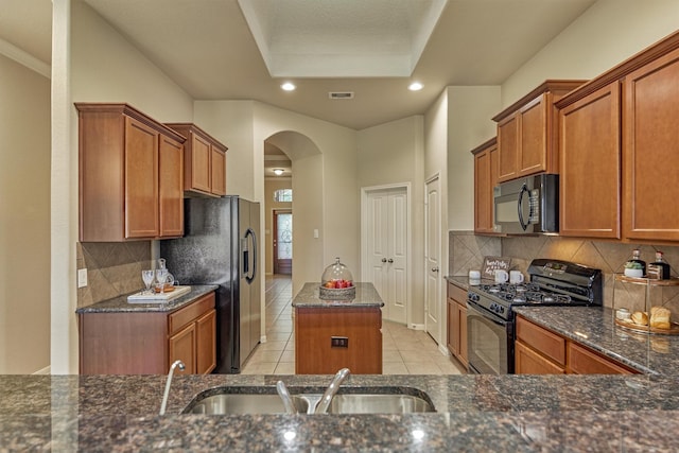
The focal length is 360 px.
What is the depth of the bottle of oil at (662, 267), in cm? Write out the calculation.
Opposite edges: (658, 251), (667, 279)
Actual size: about 15.8 cm
Size in the image = sqrt((667 - 658)^2 + (279 - 251)^2) = 29 px
Distance from the camera = focal length * actual size / size in the image = 360 * 15.8 / 29 = 196.1 cm
